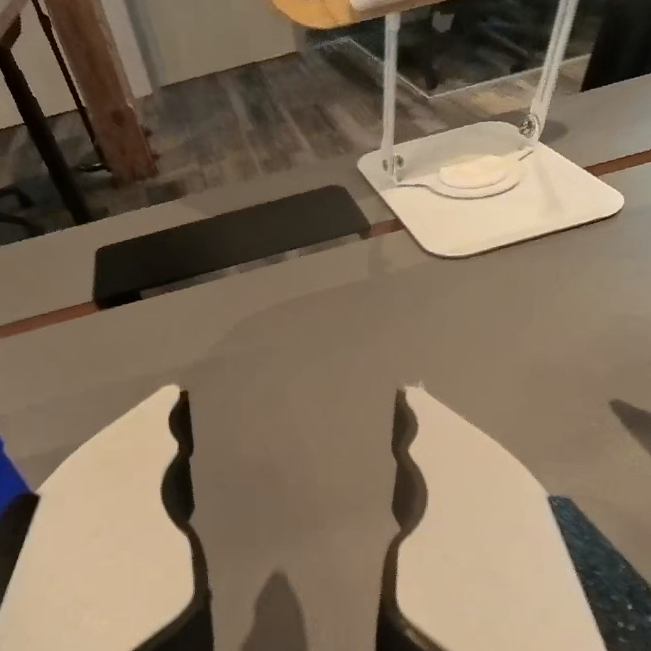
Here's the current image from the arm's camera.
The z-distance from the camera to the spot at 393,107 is 49.2 centimetres.
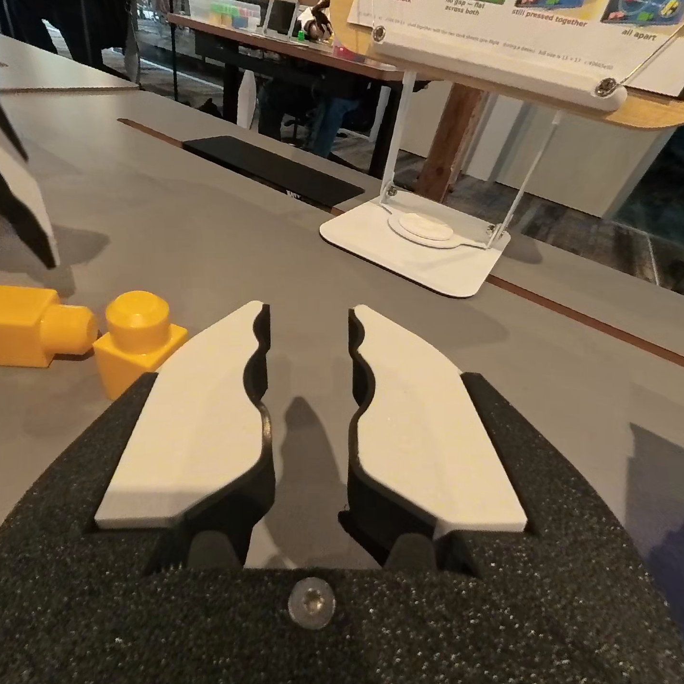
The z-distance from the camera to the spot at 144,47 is 457.7 centimetres.
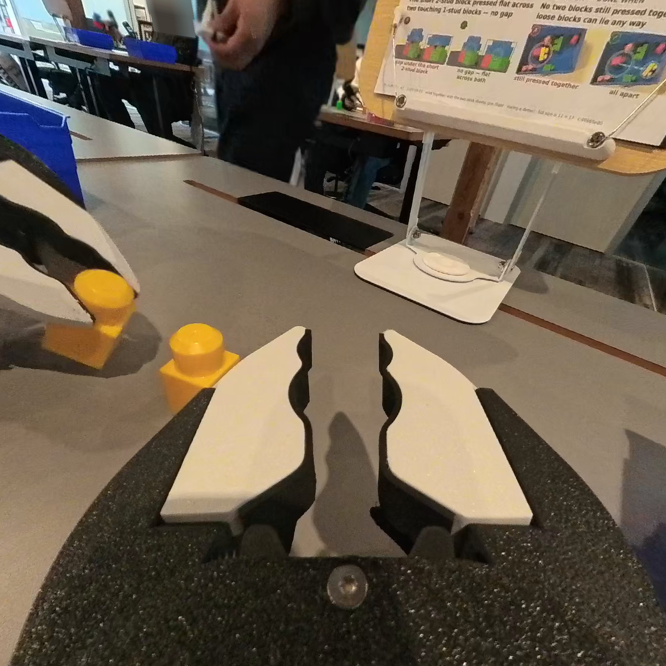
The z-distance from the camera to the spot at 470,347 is 30.3 centimetres.
